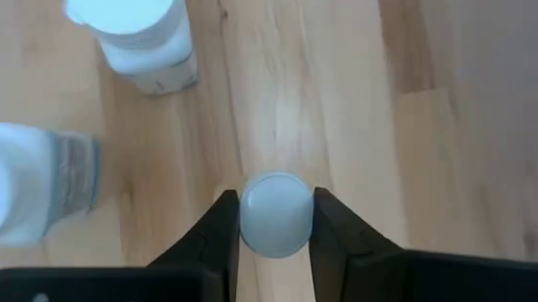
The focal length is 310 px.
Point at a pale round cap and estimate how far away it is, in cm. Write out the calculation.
Pixel: (277, 210)
Endpoints: (276, 172), (276, 257)
Apparent size = 257 - 172 = 85 px
Actual size ~ 2.7 cm
Distance = focal length * actual size / apparent size = 310 * 2.7 / 85 = 9.8 cm
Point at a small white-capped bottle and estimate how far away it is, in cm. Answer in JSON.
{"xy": [10, 174], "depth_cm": 10.8}
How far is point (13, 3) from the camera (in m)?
0.188
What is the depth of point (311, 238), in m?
0.079
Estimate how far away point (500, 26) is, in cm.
20.3
